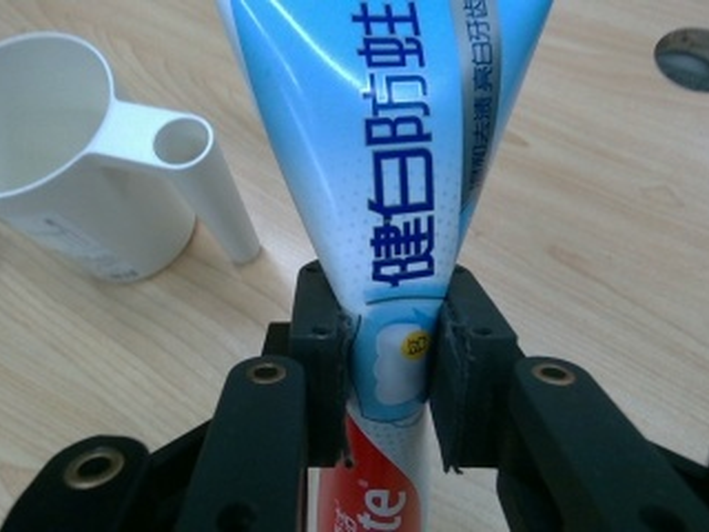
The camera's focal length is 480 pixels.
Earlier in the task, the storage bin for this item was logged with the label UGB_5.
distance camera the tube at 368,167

7.5 centimeters.

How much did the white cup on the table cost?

I can't tell its price from the photo.

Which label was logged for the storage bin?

UGB_5.

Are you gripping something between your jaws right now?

Yes, a blue, white and red tube is held between my jaws.

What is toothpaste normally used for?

It is normally used with a toothbrush to clean teeth.

